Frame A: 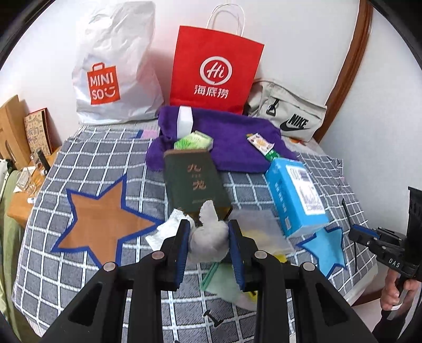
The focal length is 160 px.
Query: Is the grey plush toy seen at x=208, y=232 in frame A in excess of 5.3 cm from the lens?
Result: Yes.
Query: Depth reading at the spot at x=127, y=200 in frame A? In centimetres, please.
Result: Approx. 24.3 cm.
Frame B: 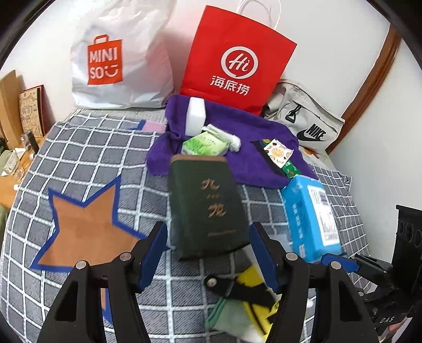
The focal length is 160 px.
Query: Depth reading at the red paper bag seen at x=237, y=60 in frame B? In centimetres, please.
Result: Approx. 28.5 cm.
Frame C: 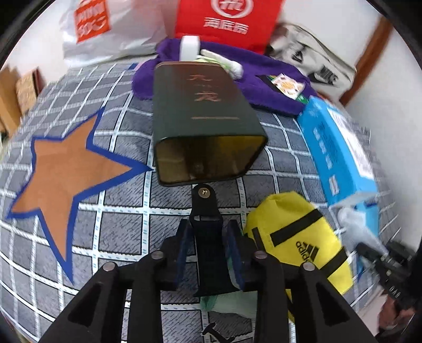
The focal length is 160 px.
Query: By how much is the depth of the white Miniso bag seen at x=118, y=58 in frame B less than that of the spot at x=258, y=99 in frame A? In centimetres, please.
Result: 27.7 cm.
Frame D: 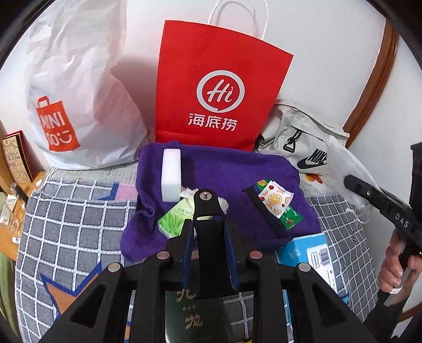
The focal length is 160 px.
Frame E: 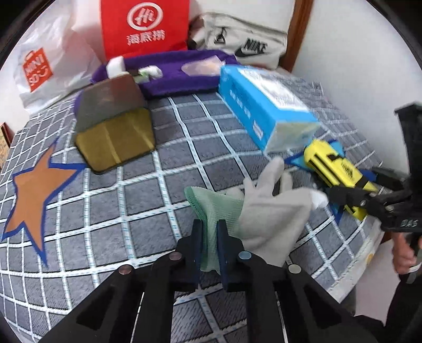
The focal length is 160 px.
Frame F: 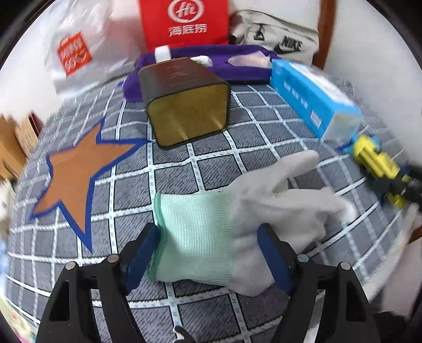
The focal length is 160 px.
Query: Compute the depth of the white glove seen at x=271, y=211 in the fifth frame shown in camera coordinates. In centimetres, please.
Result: Approx. 11.4 cm.
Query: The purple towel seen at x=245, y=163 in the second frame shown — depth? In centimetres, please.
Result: Approx. 31.5 cm.
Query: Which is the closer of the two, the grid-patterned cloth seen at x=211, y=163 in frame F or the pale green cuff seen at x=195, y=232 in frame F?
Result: The pale green cuff.
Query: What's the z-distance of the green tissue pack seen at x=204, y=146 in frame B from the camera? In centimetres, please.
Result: Approx. 26.8 cm.
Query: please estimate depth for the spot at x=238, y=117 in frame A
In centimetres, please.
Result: Approx. 46.1 cm.
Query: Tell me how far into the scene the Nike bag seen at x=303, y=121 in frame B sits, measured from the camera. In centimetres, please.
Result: Approx. 40.6 cm.
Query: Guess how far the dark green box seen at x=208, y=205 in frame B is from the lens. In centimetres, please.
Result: Approx. 16.9 cm.
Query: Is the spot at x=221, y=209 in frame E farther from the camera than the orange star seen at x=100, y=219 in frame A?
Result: No.
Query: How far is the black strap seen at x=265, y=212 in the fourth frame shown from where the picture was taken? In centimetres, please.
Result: Approx. 30.6 cm.
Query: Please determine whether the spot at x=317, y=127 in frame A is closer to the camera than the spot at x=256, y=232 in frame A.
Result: No.
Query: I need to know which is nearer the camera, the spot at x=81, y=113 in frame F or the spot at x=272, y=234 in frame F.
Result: The spot at x=272, y=234 in frame F.
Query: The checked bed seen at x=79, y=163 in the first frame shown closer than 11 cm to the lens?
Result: No.
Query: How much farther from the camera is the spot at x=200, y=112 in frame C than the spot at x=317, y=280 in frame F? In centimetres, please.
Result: 4.8 cm.
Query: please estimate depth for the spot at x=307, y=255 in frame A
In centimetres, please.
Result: Approx. 24.6 cm.
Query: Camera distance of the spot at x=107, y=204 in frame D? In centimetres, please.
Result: Approx. 24.0 cm.
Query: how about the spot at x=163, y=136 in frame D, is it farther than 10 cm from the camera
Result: Yes.
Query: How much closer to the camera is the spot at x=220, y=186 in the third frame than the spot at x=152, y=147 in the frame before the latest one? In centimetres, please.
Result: 2.3 cm.
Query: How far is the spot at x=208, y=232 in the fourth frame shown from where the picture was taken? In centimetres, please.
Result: Approx. 11.9 cm.
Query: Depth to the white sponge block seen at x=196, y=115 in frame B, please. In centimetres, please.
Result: Approx. 27.4 cm.
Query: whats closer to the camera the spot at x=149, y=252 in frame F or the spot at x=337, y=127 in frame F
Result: The spot at x=149, y=252 in frame F.
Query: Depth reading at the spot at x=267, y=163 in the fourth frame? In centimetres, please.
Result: Approx. 37.5 cm.
